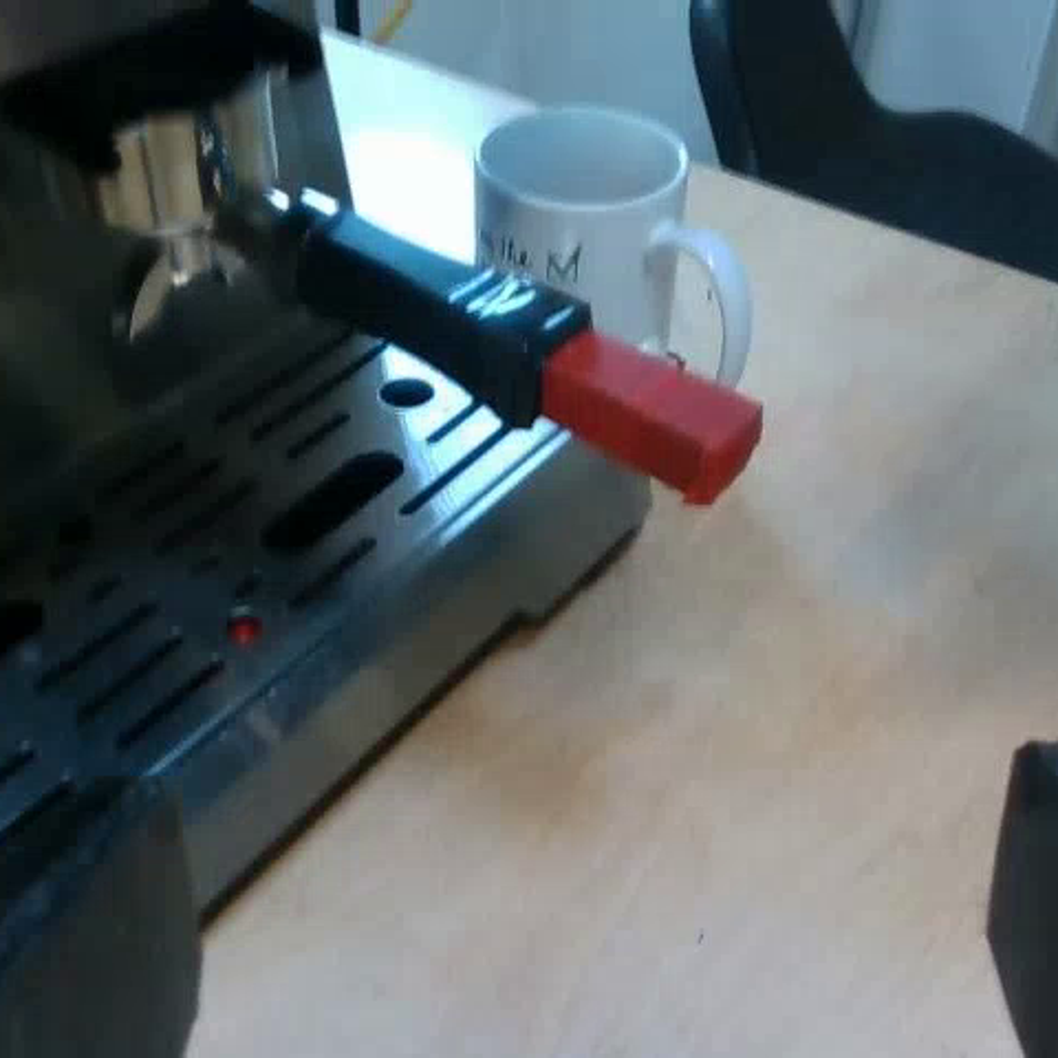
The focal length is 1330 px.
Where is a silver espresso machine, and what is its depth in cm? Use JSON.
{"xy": [175, 530], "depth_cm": 40.2}
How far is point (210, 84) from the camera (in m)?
0.327
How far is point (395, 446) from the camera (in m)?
0.433
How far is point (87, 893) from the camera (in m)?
0.097
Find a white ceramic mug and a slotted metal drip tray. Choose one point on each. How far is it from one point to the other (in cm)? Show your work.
White ceramic mug: at (583, 186), depth ~ 54.7 cm
Slotted metal drip tray: at (214, 611), depth ~ 37.7 cm
Offset across the image ~ 19.9 cm
Depth offset = 54.7 - 37.7 = 17.0 cm
Total distance = sqrt(offset across the image**2 + depth offset**2) = sqrt(19.9**2 + 17.0**2) = 26.2 cm
